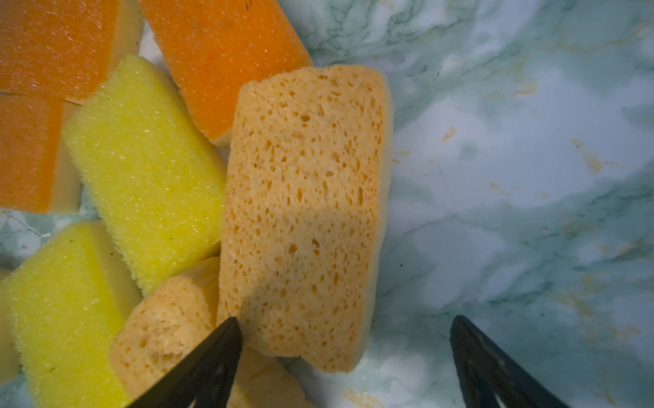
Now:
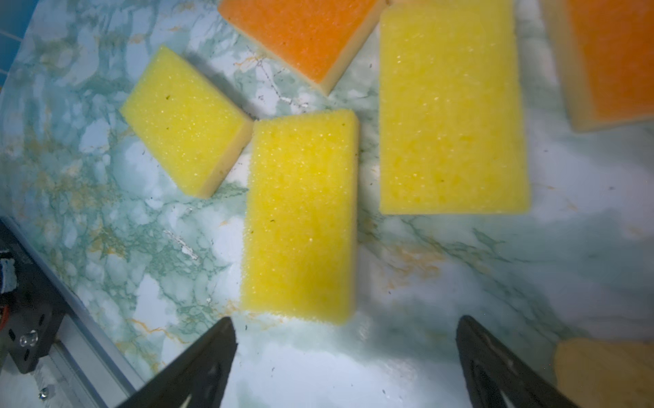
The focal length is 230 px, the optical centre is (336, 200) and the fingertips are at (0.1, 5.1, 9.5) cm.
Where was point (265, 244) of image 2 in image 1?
[55, 397]
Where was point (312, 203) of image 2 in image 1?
[77, 329]
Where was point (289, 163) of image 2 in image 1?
[45, 303]
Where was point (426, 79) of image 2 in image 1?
[125, 165]
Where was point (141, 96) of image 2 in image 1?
out of view
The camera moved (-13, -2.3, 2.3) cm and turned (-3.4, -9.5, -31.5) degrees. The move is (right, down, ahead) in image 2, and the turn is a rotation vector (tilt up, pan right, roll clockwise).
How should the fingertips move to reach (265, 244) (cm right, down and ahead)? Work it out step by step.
Same point in image 1: (55, 397)
Lens distortion: small
With the camera's turn undone = (55, 397) rotated by (3.4, 9.5, 31.5) degrees = (97, 214)
Disparity in x = 97 - 265 = -168 px
Pixels from centre = 97 - 336 = -239 px
Depth = (focal length * move right - pixels from centre * move ahead) / disparity = (230 * (-13) - (-239) * 2.3) / (-168) = (-2990 - (-549.7)) / (-168) = -2440.3 / (-168) = 14.5 cm
Right of the camera ≈ -4.5 cm
Down from the camera ≈ 2.6 cm
Offset = (right, down, depth) - fingertips = (-4.5, 2.6, 14.5) - (0.1, 5.1, 9.5) = (-4.6, -2.5, 5.0) cm
Would closing now pinch that exact spot? no
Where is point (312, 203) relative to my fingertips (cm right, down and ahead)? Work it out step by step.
Same point in image 1: (77, 329)
Lens distortion: small
With the camera's turn undone = (77, 329) rotated by (3.4, 9.5, 31.5) degrees = (132, 176)
Disparity in x = 132 - 312 = -180 px
Pixels from centre = 132 - 336 = -204 px
Depth = (focal length * move right - pixels from centre * move ahead) / disparity = (230 * (-13) - (-204) * 2.3) / (-180) = (-2990 - (-469.2)) / (-180) = -2520.8 / (-180) = 14.0 cm
Right of the camera = (x - centre x) * depth / focal length = (312 - 336) * 14.0 / 230 = -1.5 cm
Down from the camera = (y - centre y) * depth / focal length = (203 - 200) * 14.0 / 230 = 0.2 cm
Offset = (right, down, depth) - fingertips = (-1.5, 0.2, 14.0) - (0.1, 5.1, 9.5) = (-1.6, -4.9, 4.5) cm
Would closing now pinch that exact spot? no
